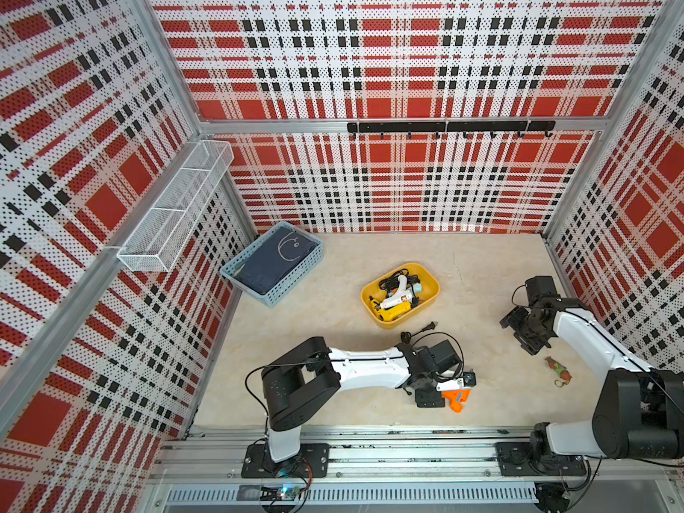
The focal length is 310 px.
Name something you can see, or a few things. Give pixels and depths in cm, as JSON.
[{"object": "dark blue folded cloth", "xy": [285, 247], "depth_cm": 109.3}]
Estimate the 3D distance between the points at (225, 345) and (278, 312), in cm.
17.9
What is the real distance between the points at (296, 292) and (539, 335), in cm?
75.7
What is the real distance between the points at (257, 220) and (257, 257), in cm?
20.9
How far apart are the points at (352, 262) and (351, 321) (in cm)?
25.3
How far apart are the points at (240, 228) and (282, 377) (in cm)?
86.6
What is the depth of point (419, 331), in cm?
96.5
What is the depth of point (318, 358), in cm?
51.3
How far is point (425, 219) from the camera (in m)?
1.264
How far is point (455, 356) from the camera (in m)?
0.672
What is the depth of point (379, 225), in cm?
127.6
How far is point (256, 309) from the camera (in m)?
1.026
